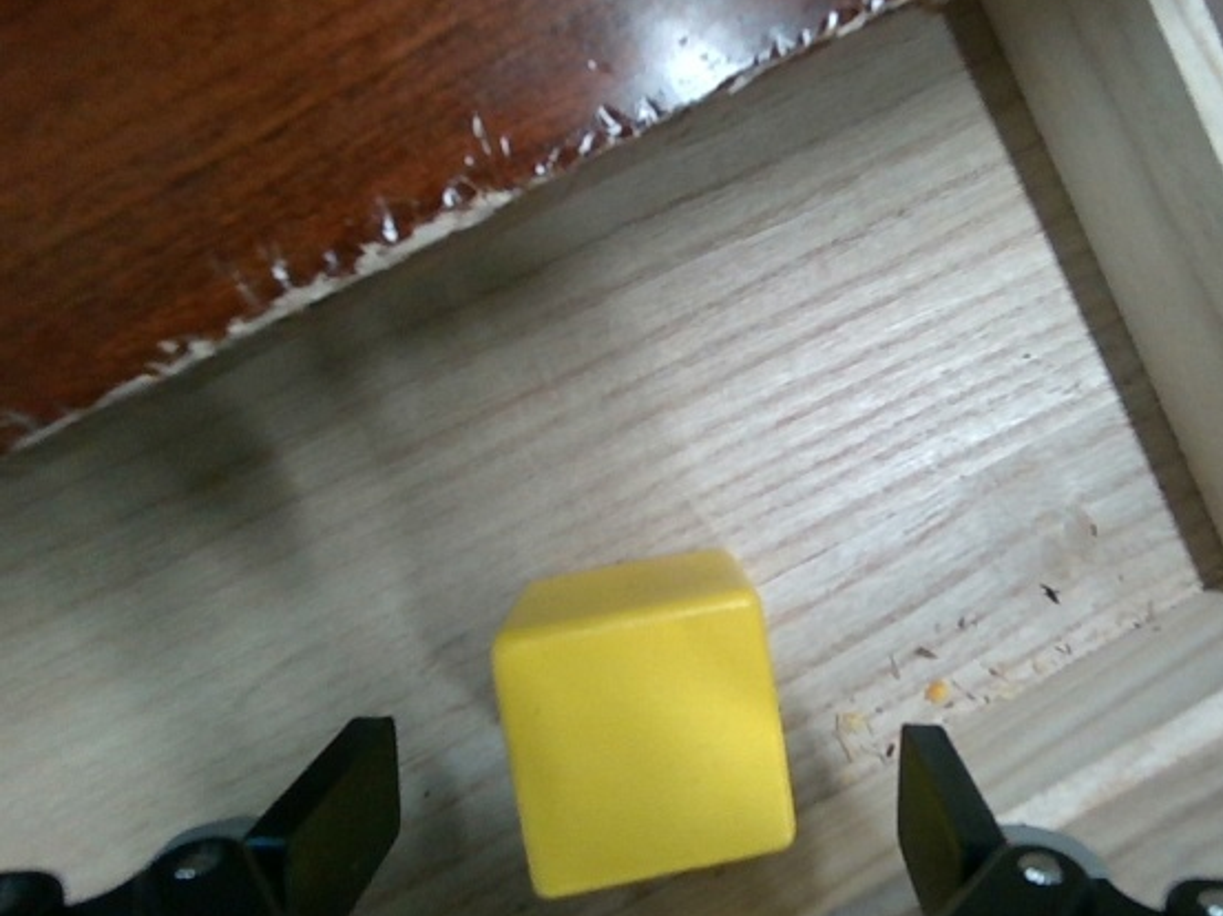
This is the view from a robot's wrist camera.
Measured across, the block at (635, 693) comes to 4.9 cm.
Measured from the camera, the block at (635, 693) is 15.3 cm away.
